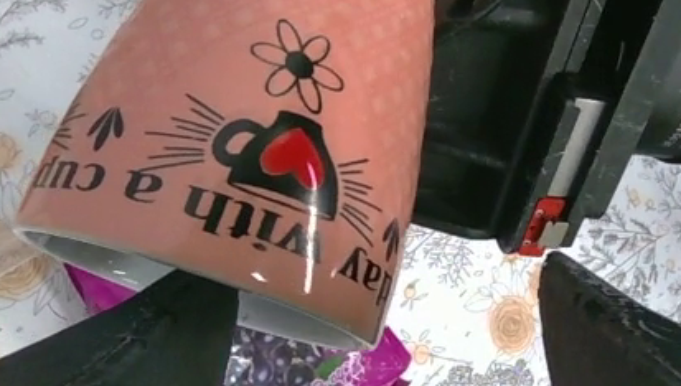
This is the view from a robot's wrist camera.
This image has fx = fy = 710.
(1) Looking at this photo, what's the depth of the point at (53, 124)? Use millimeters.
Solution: Close to 396 mm.
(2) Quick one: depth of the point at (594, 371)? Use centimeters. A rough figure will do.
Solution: Approximately 10 cm.
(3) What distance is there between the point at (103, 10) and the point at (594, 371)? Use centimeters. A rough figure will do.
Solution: They're about 38 cm apart.
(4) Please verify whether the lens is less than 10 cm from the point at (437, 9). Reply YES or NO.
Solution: NO
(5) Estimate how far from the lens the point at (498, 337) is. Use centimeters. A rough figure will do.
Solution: The point at (498, 337) sits about 50 cm away.
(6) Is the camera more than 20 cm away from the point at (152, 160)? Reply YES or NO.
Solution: NO
